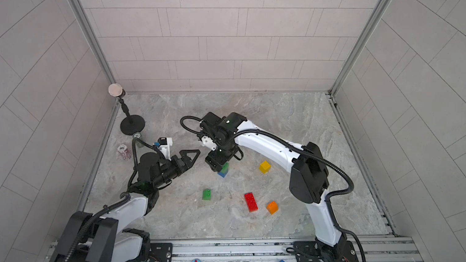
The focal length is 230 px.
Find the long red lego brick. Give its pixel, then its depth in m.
(250, 198), 0.842 m
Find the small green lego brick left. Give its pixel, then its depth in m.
(206, 195), 0.846 m
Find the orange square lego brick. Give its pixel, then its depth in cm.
(273, 207), 82.2 cm
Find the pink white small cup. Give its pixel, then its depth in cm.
(126, 155), 93.4 cm
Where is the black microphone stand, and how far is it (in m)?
(134, 125), 1.060 m
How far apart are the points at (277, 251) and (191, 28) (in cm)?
90.5
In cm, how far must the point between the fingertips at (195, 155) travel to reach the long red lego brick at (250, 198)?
25.8
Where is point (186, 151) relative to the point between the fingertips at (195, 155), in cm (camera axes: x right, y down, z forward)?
-2.3, -2.9, -7.5
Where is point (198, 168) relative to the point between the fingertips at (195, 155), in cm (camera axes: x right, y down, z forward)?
0.4, 7.4, 10.4
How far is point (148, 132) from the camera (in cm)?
104.7
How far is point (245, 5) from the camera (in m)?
0.91
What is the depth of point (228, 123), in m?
0.64
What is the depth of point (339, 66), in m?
1.12
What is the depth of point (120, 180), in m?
0.90
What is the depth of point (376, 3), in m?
0.89
